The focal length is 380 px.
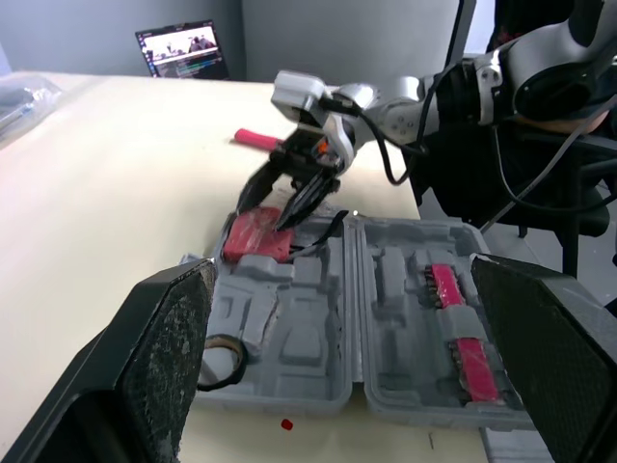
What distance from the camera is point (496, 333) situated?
93 millimetres

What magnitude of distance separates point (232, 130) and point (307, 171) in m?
0.250

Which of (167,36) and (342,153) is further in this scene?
(167,36)

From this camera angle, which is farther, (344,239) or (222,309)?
(344,239)

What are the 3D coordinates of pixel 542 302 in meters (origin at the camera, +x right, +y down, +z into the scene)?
(0.044, 0.014, 0.073)

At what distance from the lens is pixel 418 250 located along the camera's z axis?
1.135 ft

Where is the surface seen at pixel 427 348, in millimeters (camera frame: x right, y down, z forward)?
(81, 84, 268)

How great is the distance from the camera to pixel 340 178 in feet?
1.512

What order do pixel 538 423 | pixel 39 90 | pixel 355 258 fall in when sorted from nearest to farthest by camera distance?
pixel 538 423
pixel 355 258
pixel 39 90

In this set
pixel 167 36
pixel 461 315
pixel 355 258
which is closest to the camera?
pixel 461 315

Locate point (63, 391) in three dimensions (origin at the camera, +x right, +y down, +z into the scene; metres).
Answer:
(-0.037, 0.024, 0.055)

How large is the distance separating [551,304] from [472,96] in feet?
1.082

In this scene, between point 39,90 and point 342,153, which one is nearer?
point 342,153

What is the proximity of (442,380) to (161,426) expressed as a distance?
0.224 metres

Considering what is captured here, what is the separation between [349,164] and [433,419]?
0.215 meters

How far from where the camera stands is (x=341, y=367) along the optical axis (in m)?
0.246

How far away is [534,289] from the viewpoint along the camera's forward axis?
0.248ft

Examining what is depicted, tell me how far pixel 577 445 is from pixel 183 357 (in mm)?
74

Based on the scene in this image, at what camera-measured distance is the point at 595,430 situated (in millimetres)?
60

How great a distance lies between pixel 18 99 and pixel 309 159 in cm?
49.0

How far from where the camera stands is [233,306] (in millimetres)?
286

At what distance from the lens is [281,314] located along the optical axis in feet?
0.927

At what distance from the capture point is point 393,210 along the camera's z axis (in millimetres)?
408
